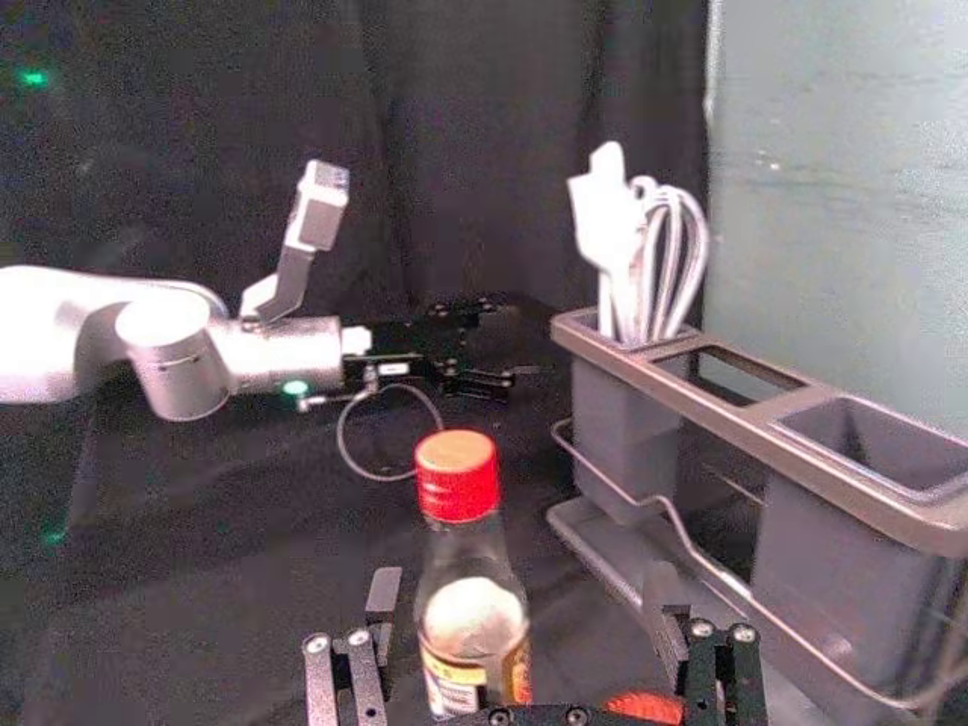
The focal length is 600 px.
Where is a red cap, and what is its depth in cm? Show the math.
Pixel: (459, 492)
Edges: (453, 430), (460, 522)
Span in the image = sqrt((460 - 453)**2 + (522 - 430)**2) = 92 px
True span ~ 3.5 cm
Depth = focal length * true span / span in the image = 600 * 3.5 / 92 = 22.8 cm
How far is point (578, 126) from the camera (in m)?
0.89
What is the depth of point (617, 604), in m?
0.37
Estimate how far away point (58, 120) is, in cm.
68.1
